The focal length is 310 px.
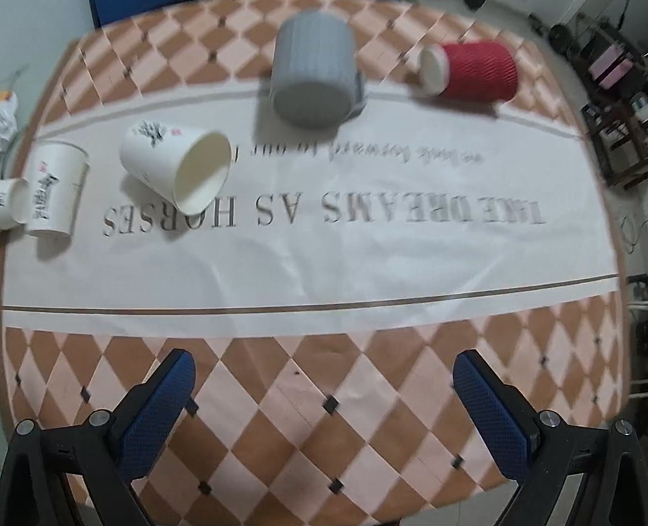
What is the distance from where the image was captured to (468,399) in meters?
0.10

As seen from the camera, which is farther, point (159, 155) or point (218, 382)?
point (218, 382)

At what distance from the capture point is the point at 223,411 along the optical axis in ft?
0.74

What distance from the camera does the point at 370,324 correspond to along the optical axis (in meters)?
0.25

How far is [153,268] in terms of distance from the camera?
0.24 m

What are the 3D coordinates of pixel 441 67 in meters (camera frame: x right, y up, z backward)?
(0.127, 0.210, -0.265)

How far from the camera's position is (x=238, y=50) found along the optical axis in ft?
0.99

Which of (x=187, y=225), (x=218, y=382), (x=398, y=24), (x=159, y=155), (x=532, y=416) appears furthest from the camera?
(x=398, y=24)

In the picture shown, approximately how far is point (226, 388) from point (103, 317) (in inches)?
5.24

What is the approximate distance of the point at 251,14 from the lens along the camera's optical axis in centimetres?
31.9

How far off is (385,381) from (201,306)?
0.17 m

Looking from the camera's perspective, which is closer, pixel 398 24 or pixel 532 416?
pixel 532 416

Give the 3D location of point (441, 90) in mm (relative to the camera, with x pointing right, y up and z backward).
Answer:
(132, 193, -289)

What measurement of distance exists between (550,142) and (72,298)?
61.4 centimetres

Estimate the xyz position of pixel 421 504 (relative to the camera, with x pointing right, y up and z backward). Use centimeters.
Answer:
(9.5, -23.6, -22.1)

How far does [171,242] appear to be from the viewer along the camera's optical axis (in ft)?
0.82

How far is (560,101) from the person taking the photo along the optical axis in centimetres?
35.8

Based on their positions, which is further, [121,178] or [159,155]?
[121,178]

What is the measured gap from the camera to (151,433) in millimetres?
76

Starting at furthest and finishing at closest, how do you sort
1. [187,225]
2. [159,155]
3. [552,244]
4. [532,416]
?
[552,244], [187,225], [159,155], [532,416]

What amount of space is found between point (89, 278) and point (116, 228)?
5.6cm

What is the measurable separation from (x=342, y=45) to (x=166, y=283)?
26.3 centimetres

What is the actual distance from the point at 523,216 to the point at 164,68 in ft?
1.51
